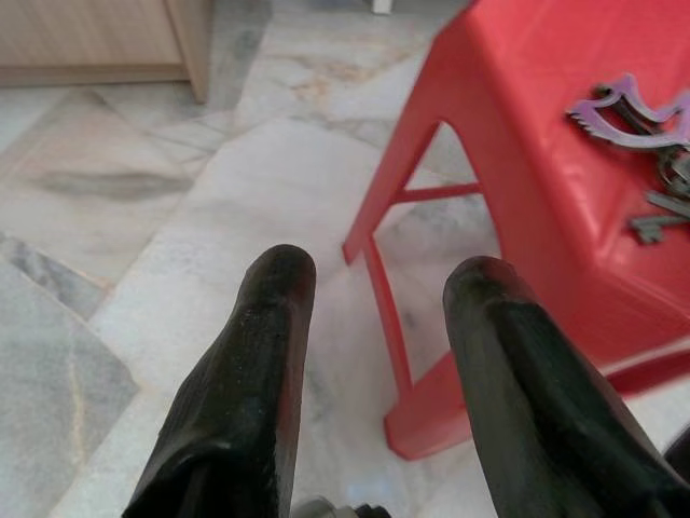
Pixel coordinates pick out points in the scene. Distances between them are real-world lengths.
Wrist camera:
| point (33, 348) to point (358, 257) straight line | 48cm |
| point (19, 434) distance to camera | 55cm |
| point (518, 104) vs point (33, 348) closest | point (518, 104) |
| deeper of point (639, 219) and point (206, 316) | point (206, 316) |
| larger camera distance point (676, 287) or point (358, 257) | point (358, 257) |
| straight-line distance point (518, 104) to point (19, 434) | 67cm |
